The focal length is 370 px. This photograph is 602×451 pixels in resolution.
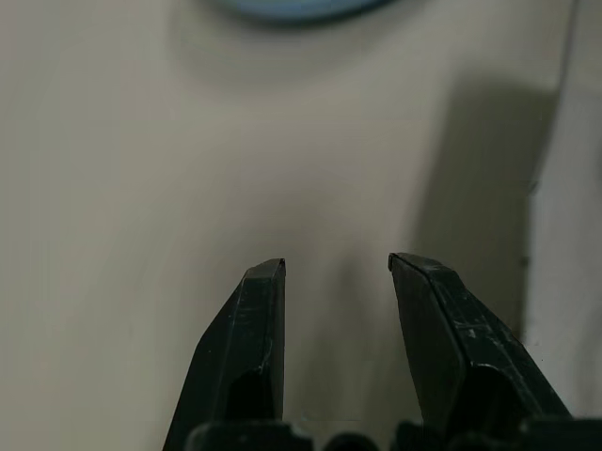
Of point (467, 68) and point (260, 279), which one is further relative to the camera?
point (467, 68)

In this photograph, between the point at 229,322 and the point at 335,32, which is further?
the point at 335,32

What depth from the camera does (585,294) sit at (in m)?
0.12

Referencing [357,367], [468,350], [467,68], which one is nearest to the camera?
[468,350]

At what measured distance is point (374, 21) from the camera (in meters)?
0.18

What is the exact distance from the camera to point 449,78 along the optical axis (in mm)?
160

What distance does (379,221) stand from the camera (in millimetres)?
149

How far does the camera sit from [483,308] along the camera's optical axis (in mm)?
71

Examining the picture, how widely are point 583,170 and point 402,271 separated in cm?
8.4

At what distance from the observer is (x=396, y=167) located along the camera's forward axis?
0.15 m

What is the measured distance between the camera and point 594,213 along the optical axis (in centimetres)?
12.2

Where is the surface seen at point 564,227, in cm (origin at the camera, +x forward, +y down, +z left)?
(12.3, 0.0, -9.0)

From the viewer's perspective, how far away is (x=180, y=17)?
24.4 centimetres

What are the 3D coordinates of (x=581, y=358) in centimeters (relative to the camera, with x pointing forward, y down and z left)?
(11.1, 4.0, -8.7)

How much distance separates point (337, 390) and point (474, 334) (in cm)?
7.4

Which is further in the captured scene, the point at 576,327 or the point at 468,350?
the point at 576,327

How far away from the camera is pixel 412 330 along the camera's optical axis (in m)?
0.09

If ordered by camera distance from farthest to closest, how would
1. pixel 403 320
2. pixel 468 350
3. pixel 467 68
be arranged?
pixel 467 68
pixel 403 320
pixel 468 350

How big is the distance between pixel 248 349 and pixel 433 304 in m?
0.04

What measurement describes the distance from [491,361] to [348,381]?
0.07 meters

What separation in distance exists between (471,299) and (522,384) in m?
0.02

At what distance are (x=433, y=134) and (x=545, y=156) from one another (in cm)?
4.2

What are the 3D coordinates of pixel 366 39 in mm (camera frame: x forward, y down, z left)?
(181, -94, -33)
